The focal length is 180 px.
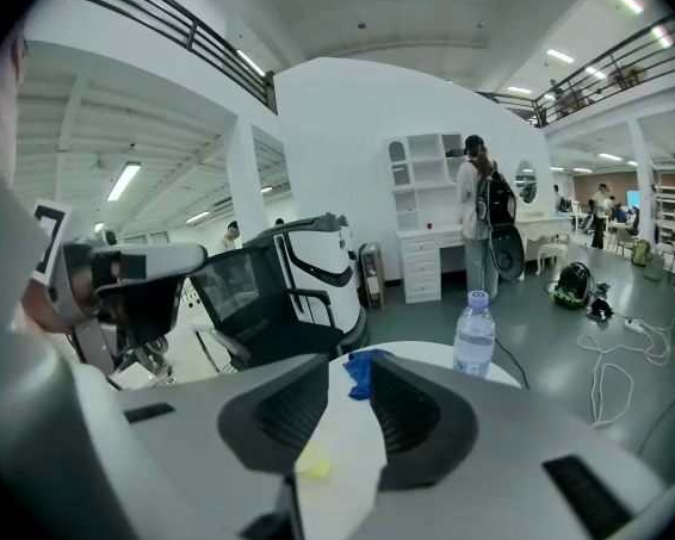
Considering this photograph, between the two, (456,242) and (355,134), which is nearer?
(456,242)

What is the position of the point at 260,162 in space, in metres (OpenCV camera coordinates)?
(-1.591, -2.180, 3.193)

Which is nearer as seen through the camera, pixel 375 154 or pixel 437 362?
pixel 437 362

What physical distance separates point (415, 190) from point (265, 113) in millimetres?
2144

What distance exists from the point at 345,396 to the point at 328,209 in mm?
2255

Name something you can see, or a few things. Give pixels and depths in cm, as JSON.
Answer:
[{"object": "black office chair", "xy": [273, 290], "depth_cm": 109.2}, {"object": "backpack", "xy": [499, 203], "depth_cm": 109.7}]

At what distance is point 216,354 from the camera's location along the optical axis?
5.963 ft

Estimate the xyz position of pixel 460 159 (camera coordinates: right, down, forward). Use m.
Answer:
(1.424, -1.292, 1.613)

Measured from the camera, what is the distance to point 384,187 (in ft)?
6.791

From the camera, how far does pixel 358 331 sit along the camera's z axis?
1.305 m

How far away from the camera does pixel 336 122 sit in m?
1.946

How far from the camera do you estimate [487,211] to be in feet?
3.764

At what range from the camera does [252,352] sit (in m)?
0.868

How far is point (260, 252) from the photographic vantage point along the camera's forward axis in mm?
1124

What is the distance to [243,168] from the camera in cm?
150.6

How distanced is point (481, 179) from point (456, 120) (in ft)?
4.118

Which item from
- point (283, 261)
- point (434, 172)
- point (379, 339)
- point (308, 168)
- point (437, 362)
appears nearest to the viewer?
point (437, 362)

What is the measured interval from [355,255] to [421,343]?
1.660 m
